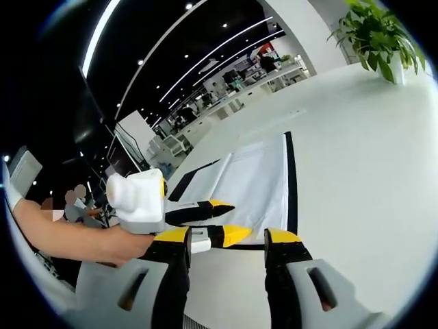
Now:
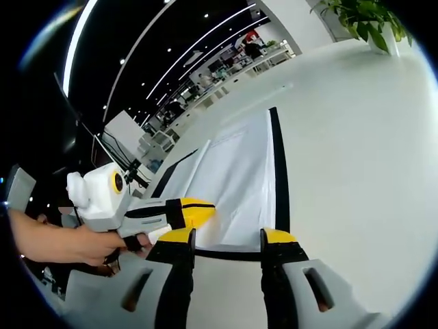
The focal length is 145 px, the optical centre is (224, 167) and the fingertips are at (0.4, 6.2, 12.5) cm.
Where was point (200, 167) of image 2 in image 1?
[223, 178]
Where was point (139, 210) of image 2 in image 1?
[174, 212]
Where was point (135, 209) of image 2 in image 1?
[171, 211]
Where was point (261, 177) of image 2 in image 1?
[277, 190]
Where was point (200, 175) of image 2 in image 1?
[223, 184]
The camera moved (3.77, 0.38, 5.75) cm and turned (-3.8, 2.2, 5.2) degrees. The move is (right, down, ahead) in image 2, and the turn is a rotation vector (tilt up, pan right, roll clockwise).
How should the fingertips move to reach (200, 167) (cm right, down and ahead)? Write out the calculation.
In image 1: (223, 178)
Lens distortion: small
Without the rotation = (223, 178) rotated by (3.8, -2.2, -5.2) degrees = (218, 169)
Disparity in x = 218 - 200 = 18 px
Pixels from centre = 218 - 224 = -6 px
Depth = (focal length * move right - pixels from centre * move ahead) / disparity = (145 * 3.77 - (-6) * 5.75) / 18 = (546.65 - (-34.5)) / 18 = 581.15 / 18 = 32.3 cm
Right of the camera ~ -5.6 cm
Down from the camera ~ 0.0 cm
From the fingertips = (right, down, depth) - fingertips = (-5.6, 0.0, 32.3) - (0.4, 6.2, 12.5) = (-6.0, -6.2, 19.8) cm
Between the fingers? no
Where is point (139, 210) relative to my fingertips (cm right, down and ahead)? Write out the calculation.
In image 1: (174, 212)
Lens distortion: too large to triangulate
Depth ~ 16.6 cm
Right of the camera ~ -11.7 cm
Down from the camera ~ 5.9 cm
From the fingertips = (right, down, depth) - fingertips = (-11.7, 5.9, 16.6) - (0.4, 6.2, 12.5) = (-12.1, -0.3, 4.1) cm
Between the fingers? no
